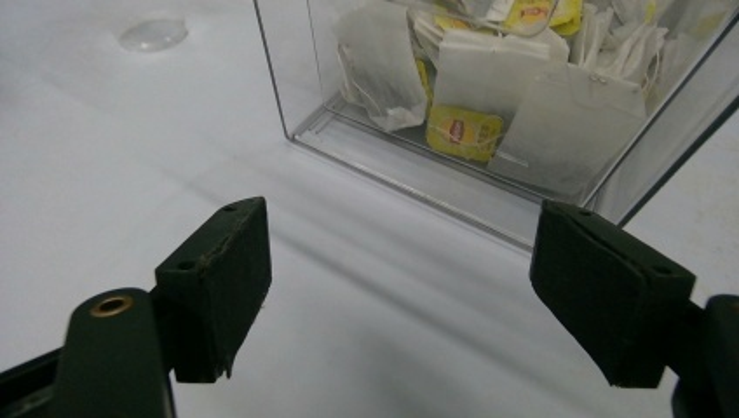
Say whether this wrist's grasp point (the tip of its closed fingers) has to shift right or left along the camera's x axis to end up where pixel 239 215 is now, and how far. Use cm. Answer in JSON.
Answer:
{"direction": "left", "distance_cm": 3.8}

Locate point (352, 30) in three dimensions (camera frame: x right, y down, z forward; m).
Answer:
(-0.007, -0.080, 0.169)

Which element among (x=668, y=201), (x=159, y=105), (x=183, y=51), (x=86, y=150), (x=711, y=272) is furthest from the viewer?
(x=183, y=51)

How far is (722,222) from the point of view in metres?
0.172

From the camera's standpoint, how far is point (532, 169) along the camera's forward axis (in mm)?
165

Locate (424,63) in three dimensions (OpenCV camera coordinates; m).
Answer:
(0.023, -0.061, 0.160)

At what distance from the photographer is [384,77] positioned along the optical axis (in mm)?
175

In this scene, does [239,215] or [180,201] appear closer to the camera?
[239,215]

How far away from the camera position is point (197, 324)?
0.066 metres

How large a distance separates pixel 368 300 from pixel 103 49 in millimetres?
267

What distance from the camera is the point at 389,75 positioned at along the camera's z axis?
0.172 meters

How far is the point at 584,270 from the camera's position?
7.9 centimetres

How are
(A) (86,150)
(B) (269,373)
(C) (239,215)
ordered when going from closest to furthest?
1. (C) (239,215)
2. (B) (269,373)
3. (A) (86,150)

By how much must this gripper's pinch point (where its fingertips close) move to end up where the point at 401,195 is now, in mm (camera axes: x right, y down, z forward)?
(7, -13, 71)

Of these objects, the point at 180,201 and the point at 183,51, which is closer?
the point at 180,201

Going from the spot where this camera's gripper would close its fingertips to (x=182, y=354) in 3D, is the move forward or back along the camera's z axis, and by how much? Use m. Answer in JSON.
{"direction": "back", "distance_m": 0.044}

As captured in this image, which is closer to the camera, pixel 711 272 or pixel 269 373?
pixel 269 373

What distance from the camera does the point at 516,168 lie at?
16.9cm

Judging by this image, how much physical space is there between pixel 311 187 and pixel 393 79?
64 mm

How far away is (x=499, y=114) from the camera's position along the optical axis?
0.155 meters

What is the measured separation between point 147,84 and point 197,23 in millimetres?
76

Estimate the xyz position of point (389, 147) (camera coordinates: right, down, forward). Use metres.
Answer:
(0.011, -0.033, 0.202)

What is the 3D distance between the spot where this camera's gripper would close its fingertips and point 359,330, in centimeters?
5.3

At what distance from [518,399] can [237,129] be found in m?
0.187

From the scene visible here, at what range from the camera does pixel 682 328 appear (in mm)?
65

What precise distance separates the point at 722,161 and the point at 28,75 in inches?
16.38

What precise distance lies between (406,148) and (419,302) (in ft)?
0.278
